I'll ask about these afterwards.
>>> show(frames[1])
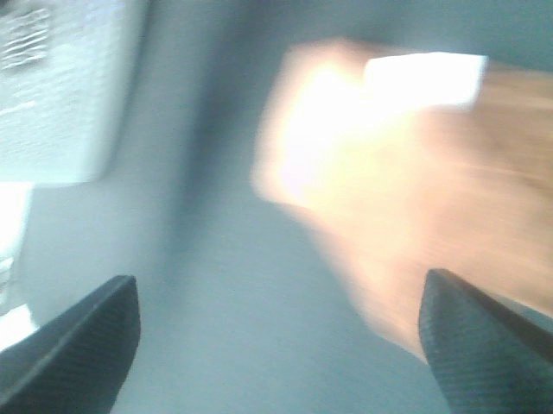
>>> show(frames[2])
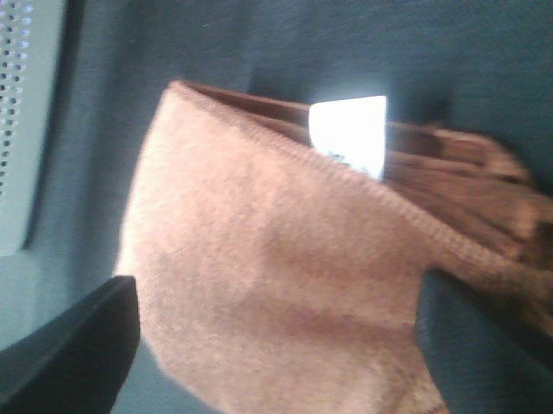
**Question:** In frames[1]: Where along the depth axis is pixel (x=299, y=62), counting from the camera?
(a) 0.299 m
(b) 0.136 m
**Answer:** (a)

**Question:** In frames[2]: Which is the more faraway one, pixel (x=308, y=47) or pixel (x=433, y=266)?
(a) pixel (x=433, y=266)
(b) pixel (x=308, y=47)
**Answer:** (b)

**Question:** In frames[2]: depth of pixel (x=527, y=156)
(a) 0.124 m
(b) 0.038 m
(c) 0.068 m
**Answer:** (a)

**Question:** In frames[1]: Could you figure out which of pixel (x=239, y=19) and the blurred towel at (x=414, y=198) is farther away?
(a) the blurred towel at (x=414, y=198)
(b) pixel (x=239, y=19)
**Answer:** (b)

